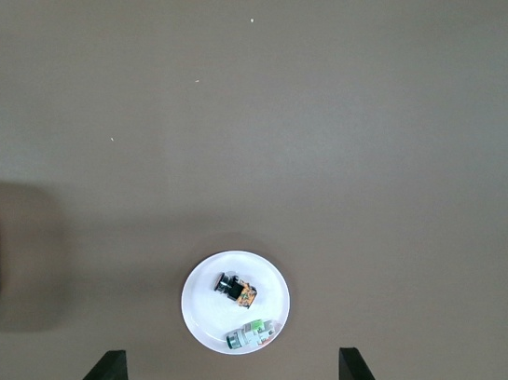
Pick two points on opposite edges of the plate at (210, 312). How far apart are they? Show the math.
Physical span ≈ 18.5 cm
Opposite edges: (182, 302), (289, 302)
Apparent span = 289 - 182 = 107 px
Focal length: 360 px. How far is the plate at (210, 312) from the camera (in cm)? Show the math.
Depth = focal length × physical span / apparent span = 360 × 18.5 / 107 = 62.2 cm
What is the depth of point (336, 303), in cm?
64.2
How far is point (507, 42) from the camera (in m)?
0.59
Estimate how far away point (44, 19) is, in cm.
55.9
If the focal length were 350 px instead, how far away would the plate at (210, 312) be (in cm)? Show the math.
Depth = focal length × physical span / apparent span = 350 × 18.5 / 107 = 60.5 cm
